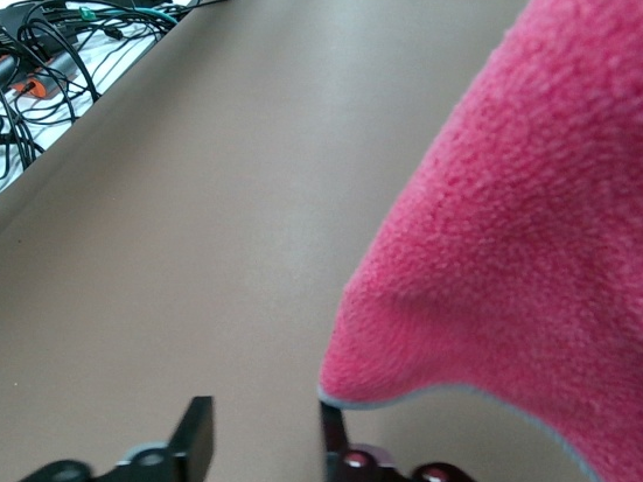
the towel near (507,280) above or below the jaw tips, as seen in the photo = above
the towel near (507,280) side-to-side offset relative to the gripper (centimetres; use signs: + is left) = -6.7
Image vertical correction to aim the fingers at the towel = up
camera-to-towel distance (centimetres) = 11.9
